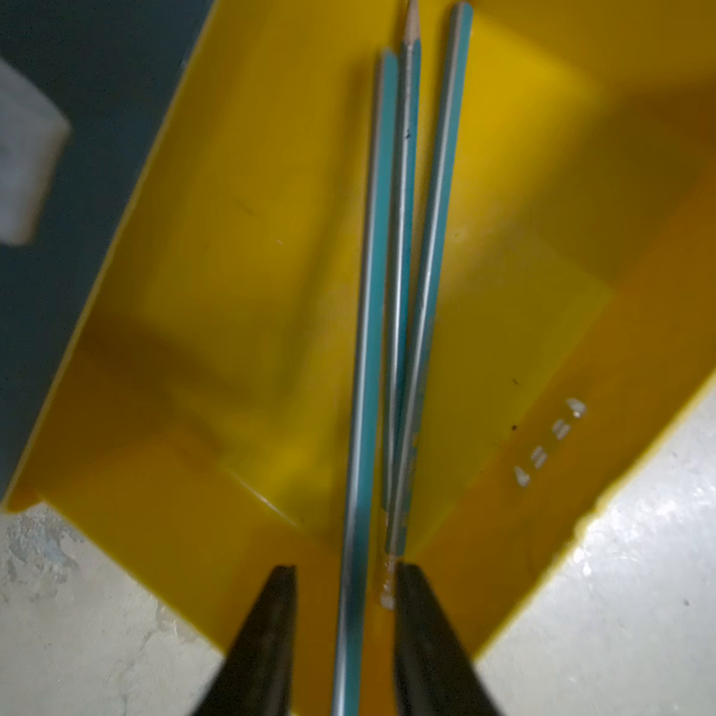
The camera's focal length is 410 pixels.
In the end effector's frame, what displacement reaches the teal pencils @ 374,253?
right by 0.6 centimeters, up by 5.9 centimeters, forward by 6.0 centimeters
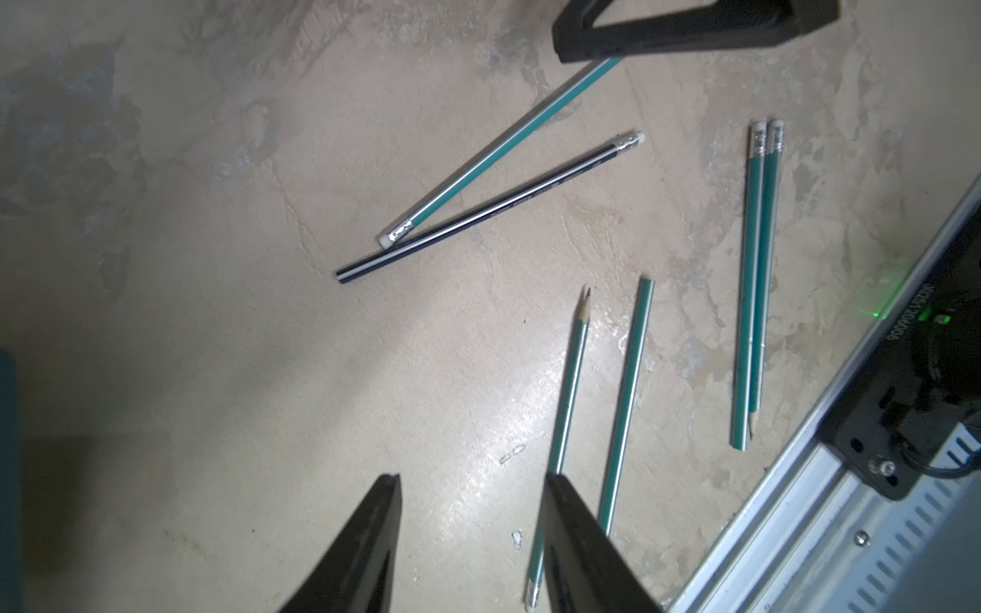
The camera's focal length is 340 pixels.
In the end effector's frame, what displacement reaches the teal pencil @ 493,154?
right by 0.8 centimeters, up by 7.0 centimeters, forward by 13.8 centimeters
